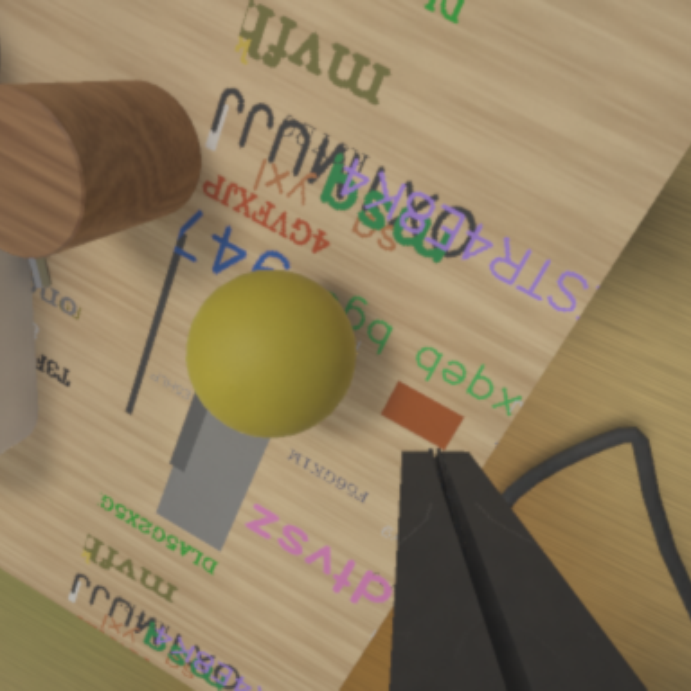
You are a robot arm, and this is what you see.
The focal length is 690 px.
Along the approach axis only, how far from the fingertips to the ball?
1.8 centimetres
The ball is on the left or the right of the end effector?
left
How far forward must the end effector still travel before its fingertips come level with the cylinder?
1.8 centimetres
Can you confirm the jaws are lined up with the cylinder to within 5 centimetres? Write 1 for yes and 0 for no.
0
